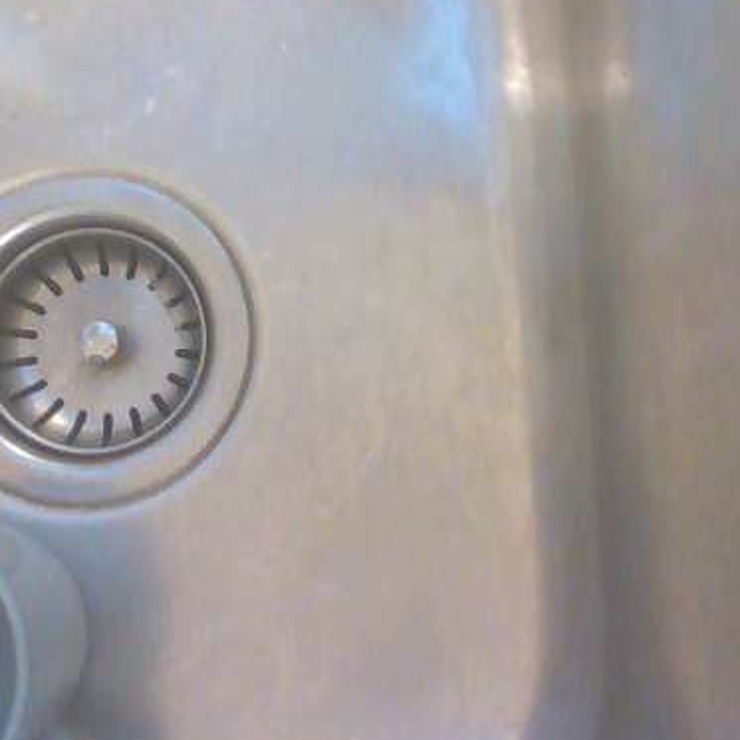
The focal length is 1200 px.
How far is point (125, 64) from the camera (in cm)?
34.1
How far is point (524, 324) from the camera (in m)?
0.336
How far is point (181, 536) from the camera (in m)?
0.329
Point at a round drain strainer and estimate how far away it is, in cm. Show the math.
Pixel: (94, 318)
Edges: (92, 229), (92, 455)
Apparent size = 455 - 229 = 226 px
Real size ~ 6.3 cm
Depth = focal length * real size / apparent size = 1200 * 6.3 / 226 = 33.5 cm
